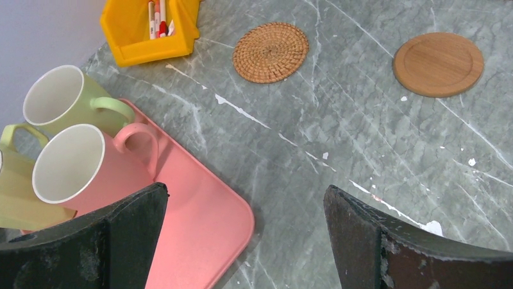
In top-left-origin pixel coordinates, is the y of the pink cup minus the y of the pale green mug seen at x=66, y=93 positive or negative?
1) negative
2) positive
2) positive
Turned upside down, would this picture show the pink cup on the gripper's left?
1) no
2) yes
1) no
Using clock directions with 12 straight ahead, is the pink cup nearer 3 o'clock or 9 o'clock for someone behind the camera facing the same way?
1) 3 o'clock
2) 9 o'clock
2) 9 o'clock
